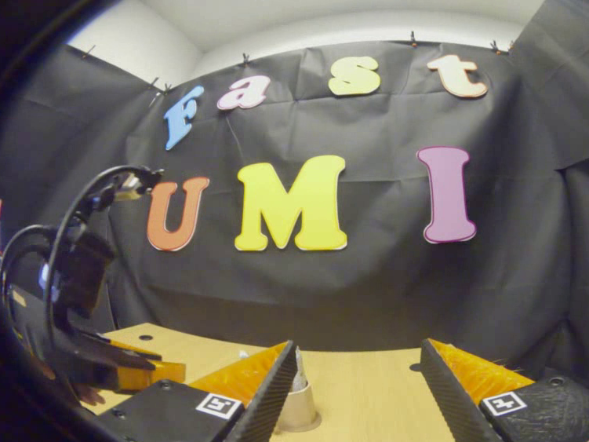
From the viewpoint of this photo, the spot at x=401, y=370 is 47 cm away.
From the viewpoint of this photo, the spot at x=302, y=330 is 68 cm away.
From the viewpoint of this photo, the spot at x=390, y=114 is 74 cm away.
From the viewpoint of this photo, the spot at x=346, y=61 is 86 cm away.
From the viewpoint of this photo, the spot at x=235, y=315 is 74 cm away.
From the viewpoint of this photo, the spot at x=174, y=118 is 112 cm away.
The z-distance from the camera to the spot at x=266, y=268 is 74 cm.
The straight-line distance between the spot at x=302, y=330 and the spot at x=235, y=315 is 22 cm.
